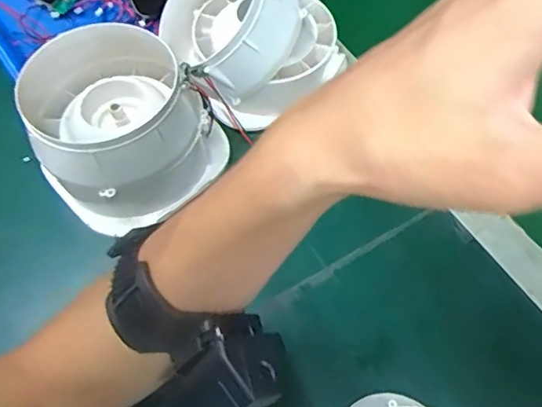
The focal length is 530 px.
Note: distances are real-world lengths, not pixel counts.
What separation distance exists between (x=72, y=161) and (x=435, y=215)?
0.913 ft

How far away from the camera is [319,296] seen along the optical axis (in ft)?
1.330

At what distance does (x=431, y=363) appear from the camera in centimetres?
37.2

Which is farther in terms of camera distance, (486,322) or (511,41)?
(486,322)

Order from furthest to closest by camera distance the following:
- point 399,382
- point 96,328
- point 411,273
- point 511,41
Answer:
point 411,273, point 399,382, point 96,328, point 511,41

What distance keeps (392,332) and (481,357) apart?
63 millimetres

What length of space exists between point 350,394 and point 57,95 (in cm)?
32.1

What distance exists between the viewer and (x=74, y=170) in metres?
0.395

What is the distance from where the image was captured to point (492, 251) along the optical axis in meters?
0.409

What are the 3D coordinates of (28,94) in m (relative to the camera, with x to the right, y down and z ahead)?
(-0.176, -0.081, 0.411)

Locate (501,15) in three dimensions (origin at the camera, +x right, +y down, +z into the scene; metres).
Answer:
(0.066, -0.054, 0.145)

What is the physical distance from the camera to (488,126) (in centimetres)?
14.9

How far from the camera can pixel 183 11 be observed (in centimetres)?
49.0

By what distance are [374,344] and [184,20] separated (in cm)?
33.0

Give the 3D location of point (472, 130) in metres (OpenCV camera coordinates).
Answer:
(0.059, -0.021, 0.150)

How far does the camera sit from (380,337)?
388 mm

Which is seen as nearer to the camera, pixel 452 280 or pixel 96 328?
pixel 96 328

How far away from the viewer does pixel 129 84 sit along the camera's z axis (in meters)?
0.433

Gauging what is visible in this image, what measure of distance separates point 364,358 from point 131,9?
39.4 centimetres

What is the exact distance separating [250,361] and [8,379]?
13.0cm

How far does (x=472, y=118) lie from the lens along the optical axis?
15.1 cm

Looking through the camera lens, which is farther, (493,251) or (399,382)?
(493,251)

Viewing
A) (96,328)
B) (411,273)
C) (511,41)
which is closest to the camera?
(511,41)
